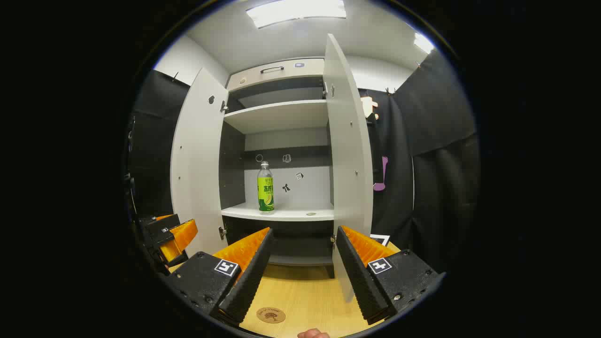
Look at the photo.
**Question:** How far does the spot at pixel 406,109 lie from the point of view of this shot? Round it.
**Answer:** About 71 cm

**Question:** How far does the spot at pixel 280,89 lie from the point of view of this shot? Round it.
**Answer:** About 54 cm

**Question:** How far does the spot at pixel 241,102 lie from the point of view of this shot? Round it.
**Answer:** About 60 cm

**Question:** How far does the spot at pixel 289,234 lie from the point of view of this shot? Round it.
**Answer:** About 72 cm

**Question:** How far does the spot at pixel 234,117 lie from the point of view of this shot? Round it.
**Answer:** About 51 cm

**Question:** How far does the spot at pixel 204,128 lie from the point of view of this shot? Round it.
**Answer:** About 39 cm

